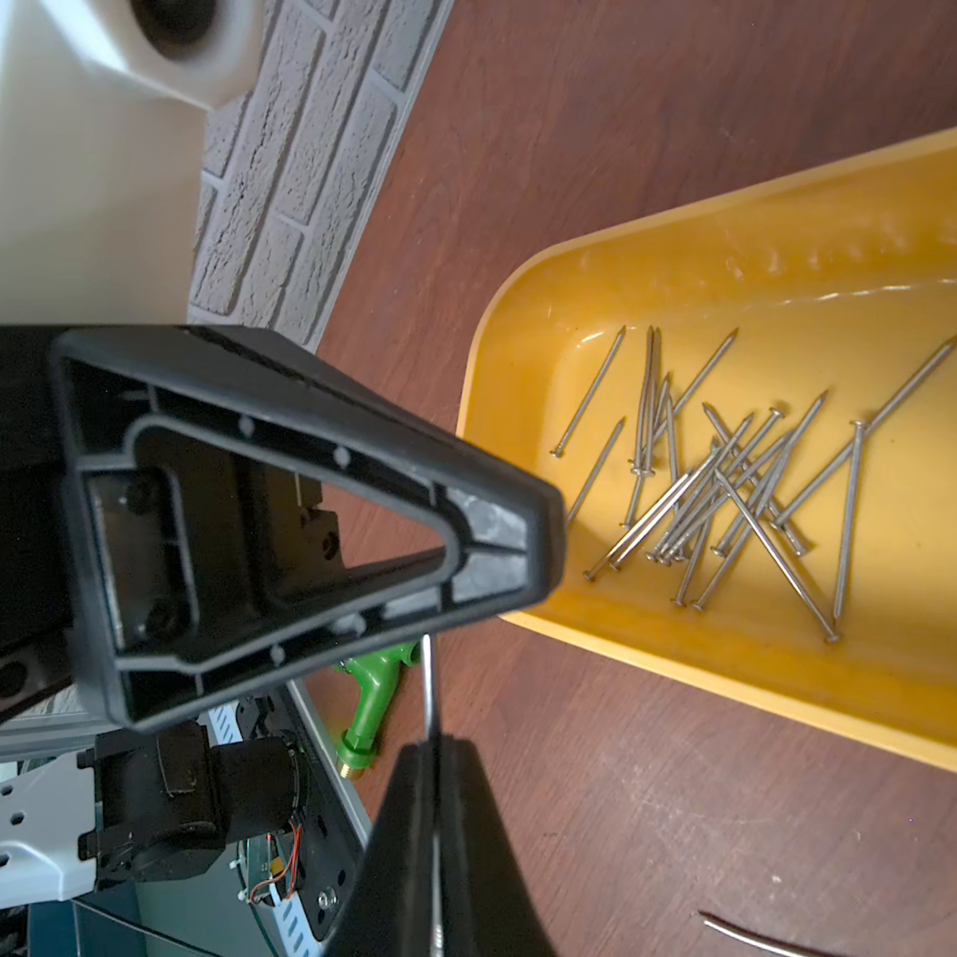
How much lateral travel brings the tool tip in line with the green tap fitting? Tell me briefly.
From here, 2.4 in to the left.
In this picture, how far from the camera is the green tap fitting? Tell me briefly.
Around 14.1 in.
